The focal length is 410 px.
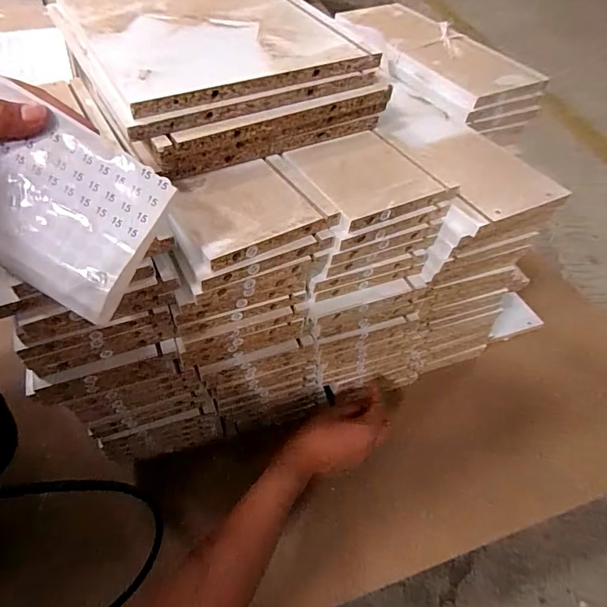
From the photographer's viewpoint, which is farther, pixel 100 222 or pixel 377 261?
pixel 377 261

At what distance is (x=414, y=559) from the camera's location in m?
0.43

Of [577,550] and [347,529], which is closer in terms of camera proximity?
[347,529]

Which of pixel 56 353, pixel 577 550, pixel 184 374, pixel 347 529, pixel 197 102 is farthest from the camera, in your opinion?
pixel 577 550

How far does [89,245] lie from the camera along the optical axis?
0.826ft

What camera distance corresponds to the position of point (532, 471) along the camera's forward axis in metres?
0.51

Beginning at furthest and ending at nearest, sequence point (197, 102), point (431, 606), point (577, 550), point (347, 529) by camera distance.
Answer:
point (577, 550) > point (431, 606) > point (347, 529) > point (197, 102)

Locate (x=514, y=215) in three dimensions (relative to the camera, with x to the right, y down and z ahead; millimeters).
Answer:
(183, -76, 392)

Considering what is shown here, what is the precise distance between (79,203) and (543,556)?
69.2 cm

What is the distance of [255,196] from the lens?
350mm

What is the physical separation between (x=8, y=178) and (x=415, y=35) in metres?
0.60

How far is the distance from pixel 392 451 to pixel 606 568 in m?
0.34

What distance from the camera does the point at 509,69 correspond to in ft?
1.87

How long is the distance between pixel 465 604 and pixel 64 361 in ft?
1.81

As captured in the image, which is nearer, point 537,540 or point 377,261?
point 377,261

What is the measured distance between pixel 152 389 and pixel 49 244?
171 mm

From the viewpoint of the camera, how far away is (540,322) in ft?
2.20

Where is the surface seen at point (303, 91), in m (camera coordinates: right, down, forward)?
(-0.003, -0.187, 0.383)

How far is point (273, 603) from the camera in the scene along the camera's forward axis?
38.4 centimetres

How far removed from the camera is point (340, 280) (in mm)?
373

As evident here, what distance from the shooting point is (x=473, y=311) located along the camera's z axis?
49.9 cm

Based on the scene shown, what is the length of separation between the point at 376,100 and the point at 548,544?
61.0 cm

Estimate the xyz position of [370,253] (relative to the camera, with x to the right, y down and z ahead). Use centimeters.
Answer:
(5.6, -4.3, 37.2)
